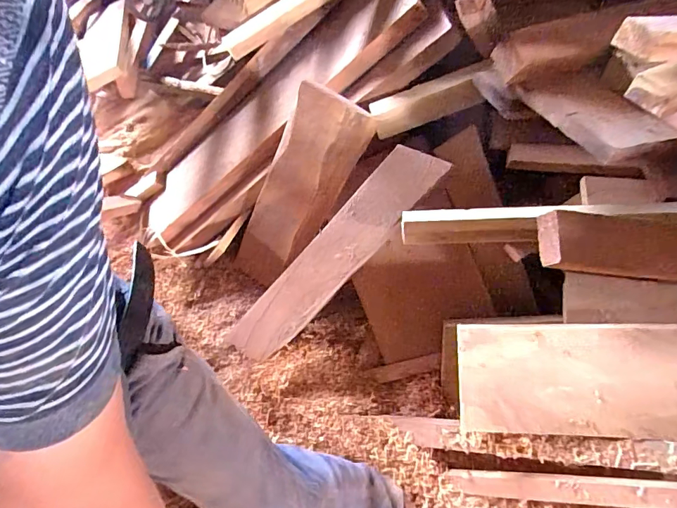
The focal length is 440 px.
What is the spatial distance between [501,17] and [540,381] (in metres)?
0.774

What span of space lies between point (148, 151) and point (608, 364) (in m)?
1.503

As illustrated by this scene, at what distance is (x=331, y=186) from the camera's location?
1.088 metres

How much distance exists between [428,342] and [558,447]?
357 mm

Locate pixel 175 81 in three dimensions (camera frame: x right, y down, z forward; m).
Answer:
(-0.586, -0.622, 1.595)

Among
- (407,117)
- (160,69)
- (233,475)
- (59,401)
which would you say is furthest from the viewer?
(160,69)

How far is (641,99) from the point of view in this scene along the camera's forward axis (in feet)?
2.279

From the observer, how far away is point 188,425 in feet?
1.593

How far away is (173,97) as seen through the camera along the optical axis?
5.206ft

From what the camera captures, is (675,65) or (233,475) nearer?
(233,475)

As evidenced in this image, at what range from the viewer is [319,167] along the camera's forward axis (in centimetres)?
106.3

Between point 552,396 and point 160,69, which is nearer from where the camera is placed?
point 552,396

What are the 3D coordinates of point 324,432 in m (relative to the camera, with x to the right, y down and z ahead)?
(-0.034, 0.427, 1.059)

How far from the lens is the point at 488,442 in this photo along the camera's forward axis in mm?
929

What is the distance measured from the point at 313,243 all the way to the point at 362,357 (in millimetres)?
338

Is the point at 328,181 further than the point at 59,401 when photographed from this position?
Yes

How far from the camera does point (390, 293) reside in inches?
45.89

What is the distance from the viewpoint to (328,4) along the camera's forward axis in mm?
1036

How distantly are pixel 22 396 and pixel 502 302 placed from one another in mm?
1021

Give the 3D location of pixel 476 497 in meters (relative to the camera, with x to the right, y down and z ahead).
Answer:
(0.295, 0.519, 0.946)

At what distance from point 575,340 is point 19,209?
925mm

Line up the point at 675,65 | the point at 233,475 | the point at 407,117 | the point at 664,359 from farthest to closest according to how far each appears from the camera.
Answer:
1. the point at 407,117
2. the point at 664,359
3. the point at 675,65
4. the point at 233,475

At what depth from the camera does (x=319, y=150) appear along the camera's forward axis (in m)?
1.034
